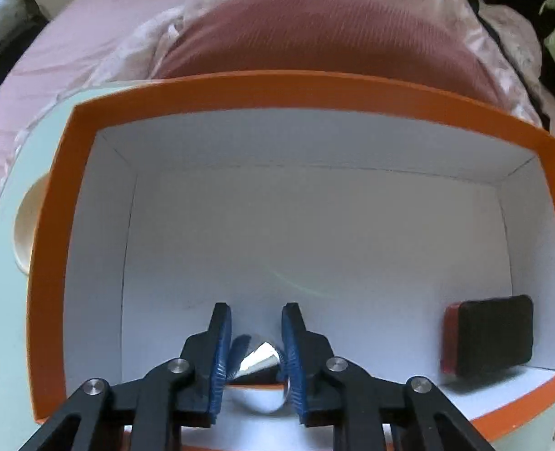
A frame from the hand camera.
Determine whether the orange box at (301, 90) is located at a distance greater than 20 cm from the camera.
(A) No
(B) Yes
(A)
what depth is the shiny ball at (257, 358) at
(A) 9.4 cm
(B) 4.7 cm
(A)
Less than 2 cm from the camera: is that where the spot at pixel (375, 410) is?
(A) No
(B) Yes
(A)
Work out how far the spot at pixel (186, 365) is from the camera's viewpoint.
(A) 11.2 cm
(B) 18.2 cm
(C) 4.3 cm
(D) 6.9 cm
(D)
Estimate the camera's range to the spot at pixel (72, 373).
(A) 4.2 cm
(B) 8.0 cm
(B)
